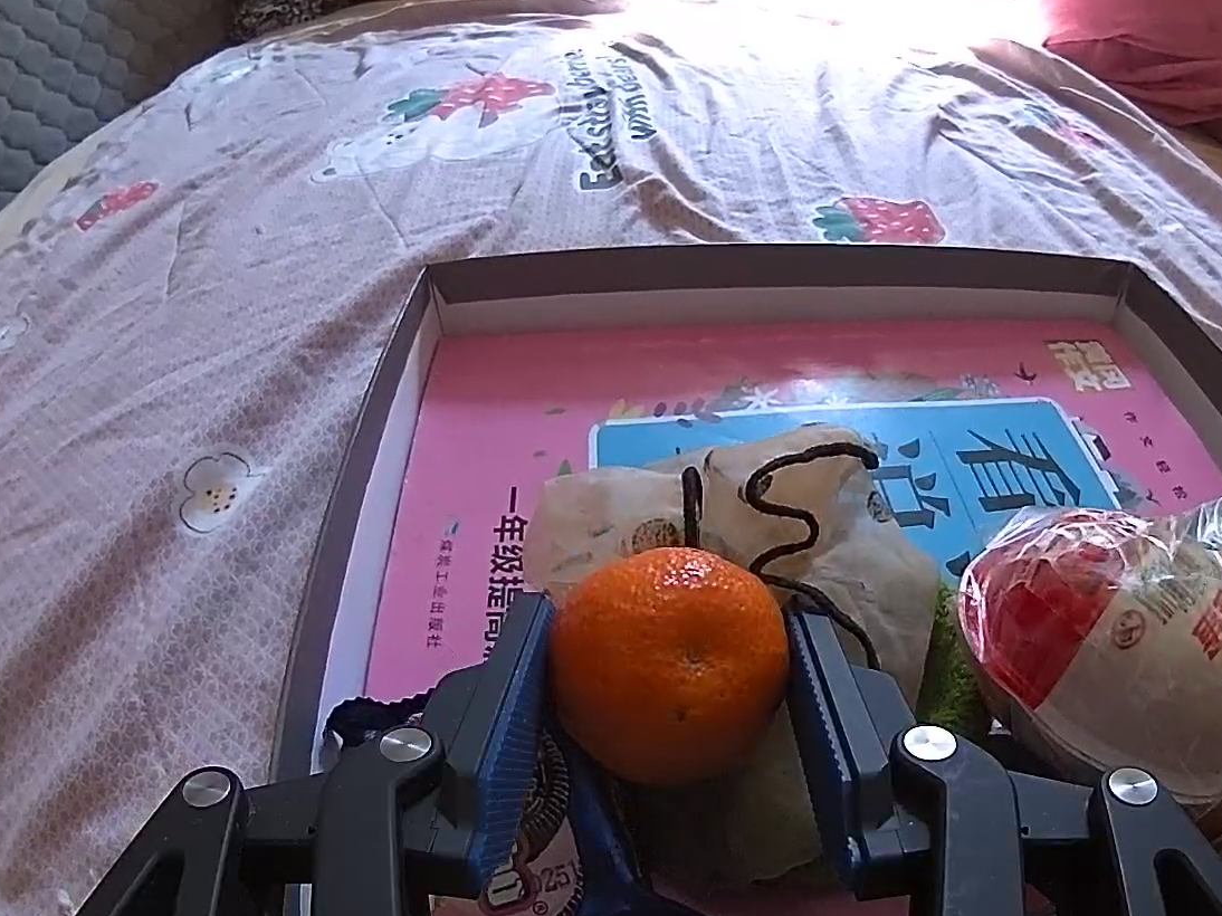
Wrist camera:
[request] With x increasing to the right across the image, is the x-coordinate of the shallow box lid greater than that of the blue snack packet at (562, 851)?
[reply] yes
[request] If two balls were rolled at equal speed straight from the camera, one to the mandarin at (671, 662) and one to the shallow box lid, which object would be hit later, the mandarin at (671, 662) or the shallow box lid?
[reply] the shallow box lid
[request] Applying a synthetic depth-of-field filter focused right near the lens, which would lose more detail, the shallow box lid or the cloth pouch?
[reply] the shallow box lid
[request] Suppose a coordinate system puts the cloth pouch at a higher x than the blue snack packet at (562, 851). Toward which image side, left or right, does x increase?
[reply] right
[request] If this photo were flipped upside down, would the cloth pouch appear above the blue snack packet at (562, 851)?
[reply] no
